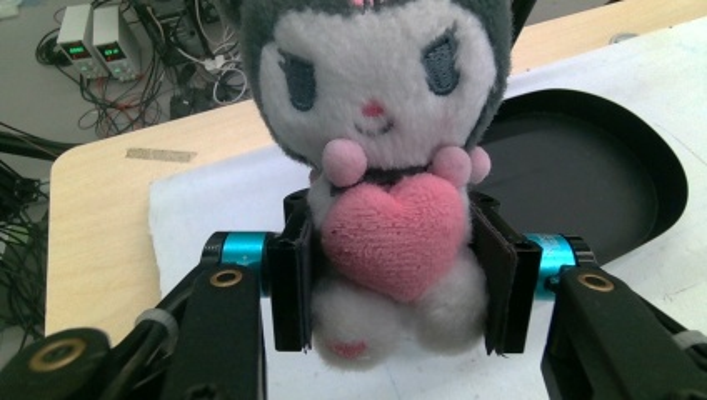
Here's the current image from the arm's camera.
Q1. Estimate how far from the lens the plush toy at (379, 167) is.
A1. It's 6.9cm away.

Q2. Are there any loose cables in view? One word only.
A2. Yes

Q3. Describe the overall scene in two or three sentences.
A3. A black gripper with blue parts is holding a stuffed character up close to the camera. Behind it is a light wooden table partly covered by a white sheet, with a dark shallow tray on the right. Tangled cables and a couple of boxes with green displays are visible at the upper left.

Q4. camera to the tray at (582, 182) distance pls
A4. I'd say 31.1cm.

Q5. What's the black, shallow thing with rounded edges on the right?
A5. It looks like a black tray or pan.

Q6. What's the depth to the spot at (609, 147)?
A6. Estimated at 33.0cm.

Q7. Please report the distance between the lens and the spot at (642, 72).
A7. About 38.4cm from the camera.

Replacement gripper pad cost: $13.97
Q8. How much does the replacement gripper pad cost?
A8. The replacement gripper pad costs $13.97.

